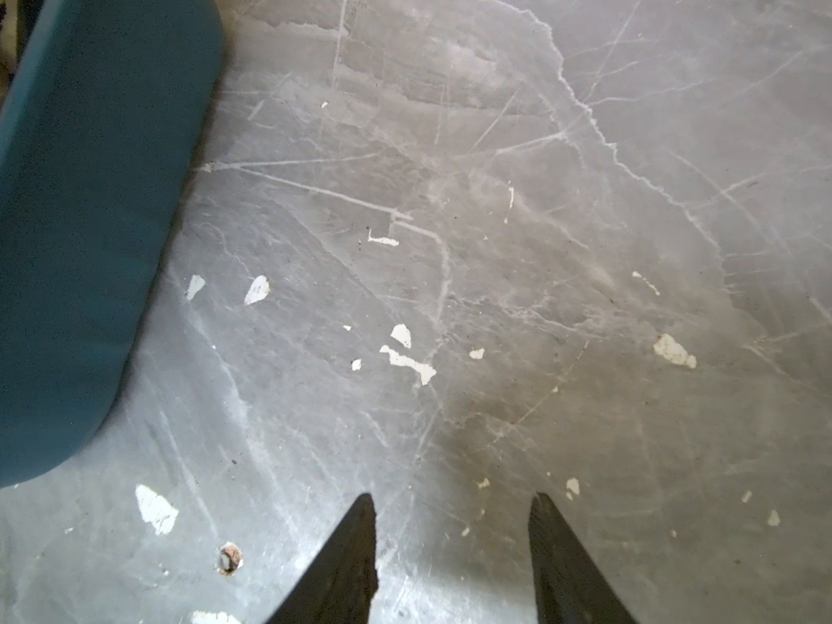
Should the end effector go left or right so it's aligned with the dark teal storage box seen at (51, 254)?
A: right
B: left

B: left

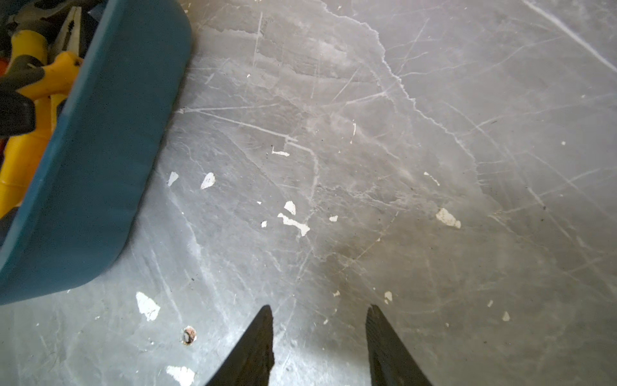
Should the end effector go left or right so it's aligned with the dark teal storage box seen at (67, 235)?
A: left
B: right

A: left

